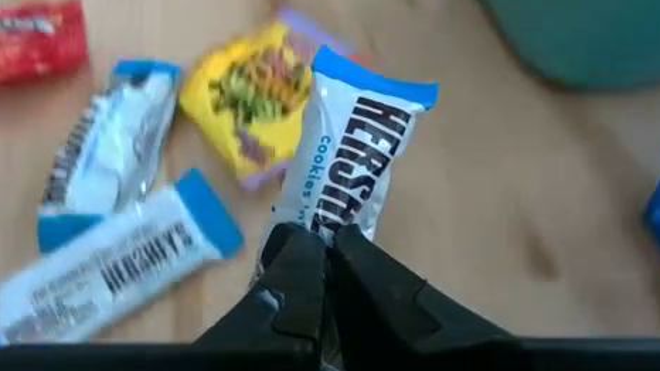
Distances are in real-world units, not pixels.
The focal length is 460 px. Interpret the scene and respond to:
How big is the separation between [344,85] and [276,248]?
44 mm

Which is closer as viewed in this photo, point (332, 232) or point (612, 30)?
point (332, 232)

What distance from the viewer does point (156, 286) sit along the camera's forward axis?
146mm

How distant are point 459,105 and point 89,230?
0.15 metres

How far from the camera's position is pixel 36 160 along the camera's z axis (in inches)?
7.02

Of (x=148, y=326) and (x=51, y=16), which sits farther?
(x=51, y=16)

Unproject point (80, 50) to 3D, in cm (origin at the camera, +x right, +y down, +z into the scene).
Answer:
(-11.7, -6.3, 20.4)

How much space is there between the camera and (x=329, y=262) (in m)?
0.09

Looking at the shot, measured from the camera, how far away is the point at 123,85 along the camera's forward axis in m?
0.17

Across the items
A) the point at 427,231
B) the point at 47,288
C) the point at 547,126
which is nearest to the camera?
the point at 47,288

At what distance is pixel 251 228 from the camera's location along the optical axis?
166mm

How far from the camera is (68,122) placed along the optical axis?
0.620 feet

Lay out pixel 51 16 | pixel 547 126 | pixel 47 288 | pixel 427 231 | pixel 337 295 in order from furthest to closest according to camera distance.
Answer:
1. pixel 51 16
2. pixel 547 126
3. pixel 427 231
4. pixel 47 288
5. pixel 337 295

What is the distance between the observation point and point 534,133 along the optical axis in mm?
193

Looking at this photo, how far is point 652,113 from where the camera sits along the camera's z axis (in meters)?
0.20

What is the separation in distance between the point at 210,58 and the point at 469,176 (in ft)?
0.39

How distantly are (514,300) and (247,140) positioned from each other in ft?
0.35

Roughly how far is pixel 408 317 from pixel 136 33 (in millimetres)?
209

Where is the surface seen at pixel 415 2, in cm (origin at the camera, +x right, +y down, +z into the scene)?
(4.3, -9.3, 23.6)

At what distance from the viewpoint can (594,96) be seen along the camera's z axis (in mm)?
204

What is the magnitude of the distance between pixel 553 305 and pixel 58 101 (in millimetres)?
211

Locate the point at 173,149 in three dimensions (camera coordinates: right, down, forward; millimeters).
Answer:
(-64, -15, 183)

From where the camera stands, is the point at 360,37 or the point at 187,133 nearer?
the point at 187,133
